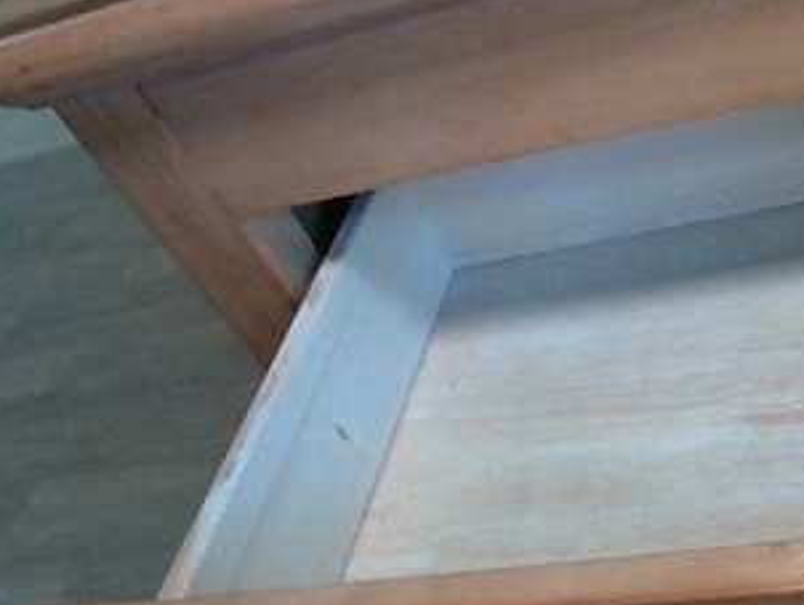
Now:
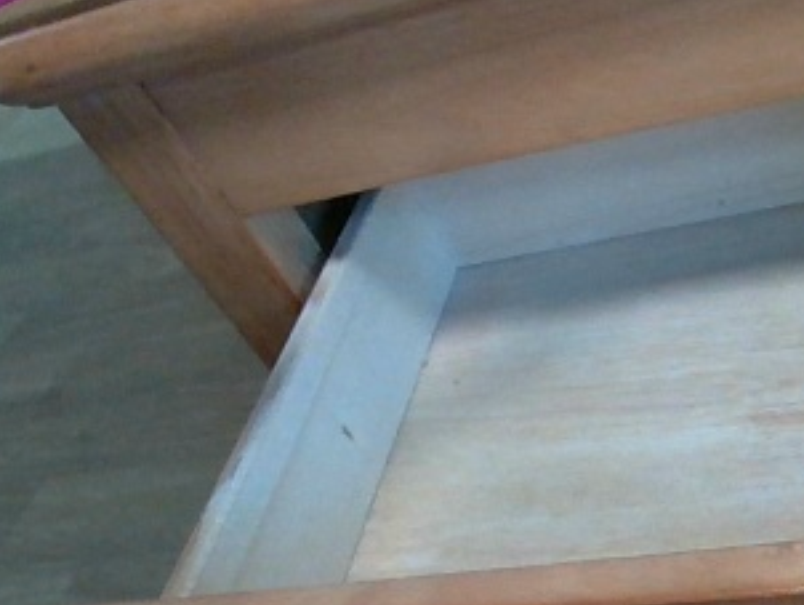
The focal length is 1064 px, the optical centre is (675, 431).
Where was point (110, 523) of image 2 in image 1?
[106, 525]
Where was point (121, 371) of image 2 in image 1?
[116, 373]
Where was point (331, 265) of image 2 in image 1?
[326, 266]
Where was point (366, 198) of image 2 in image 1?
[361, 199]
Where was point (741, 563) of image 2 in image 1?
[736, 563]
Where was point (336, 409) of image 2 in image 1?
[332, 410]
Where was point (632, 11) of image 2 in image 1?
[627, 14]
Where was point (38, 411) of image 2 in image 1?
[33, 413]
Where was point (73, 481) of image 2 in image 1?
[68, 482]
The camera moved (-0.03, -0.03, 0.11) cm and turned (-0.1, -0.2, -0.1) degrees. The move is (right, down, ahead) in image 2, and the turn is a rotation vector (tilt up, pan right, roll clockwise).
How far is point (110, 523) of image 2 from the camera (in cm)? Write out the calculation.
Match in image 1: (106, 525)
Lens distortion: small
With the camera's turn undone = (106, 525) rotated by (0.1, 0.2, 0.1) degrees = (111, 522)
Disparity in x = 111 − 110 = 1 px, too small to triangulate
Depth ≈ 102.3 cm
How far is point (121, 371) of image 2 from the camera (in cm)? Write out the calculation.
Match in image 1: (116, 373)
Lens distortion: small
With the camera's turn undone = (116, 373) rotated by (0.1, 0.2, 0.1) degrees = (121, 370)
Disparity in y = 370 − 371 = -1 px, too small to triangulate
Depth ≈ 121.6 cm
